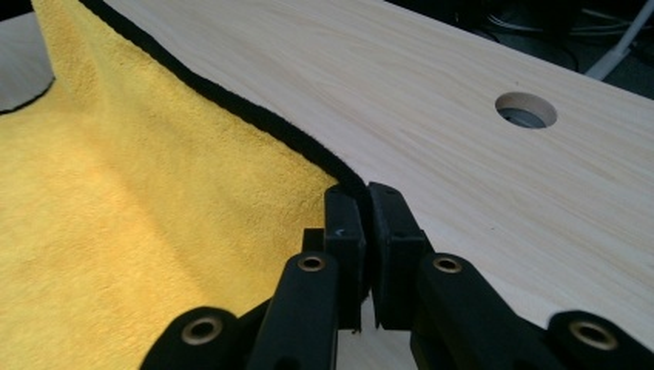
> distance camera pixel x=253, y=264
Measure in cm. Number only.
17.7
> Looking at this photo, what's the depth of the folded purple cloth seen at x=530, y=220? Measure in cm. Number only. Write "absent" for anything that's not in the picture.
absent
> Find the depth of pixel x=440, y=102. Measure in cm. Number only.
29.8
